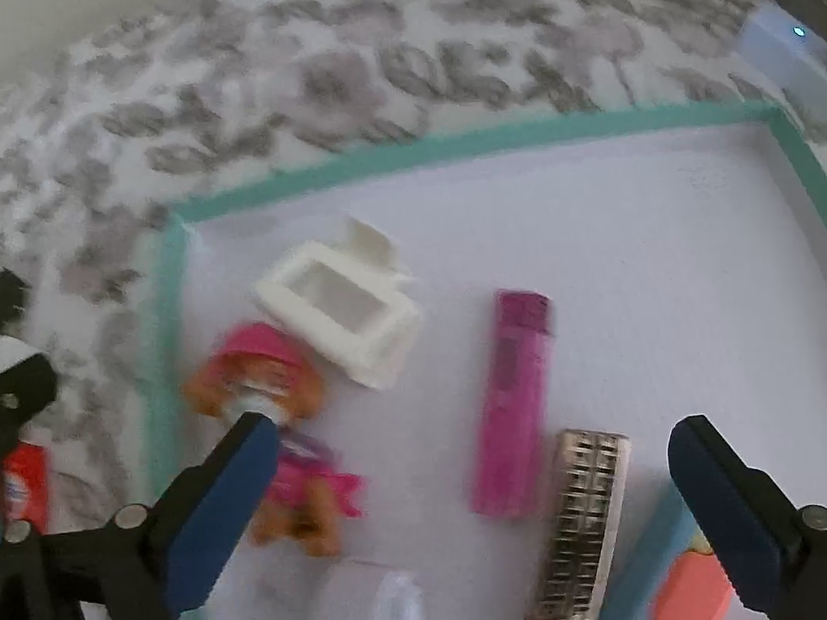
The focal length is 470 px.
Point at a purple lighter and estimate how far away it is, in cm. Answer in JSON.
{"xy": [510, 435], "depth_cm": 14.8}
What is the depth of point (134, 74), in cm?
27.8
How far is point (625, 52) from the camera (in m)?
0.24
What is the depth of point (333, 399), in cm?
16.7
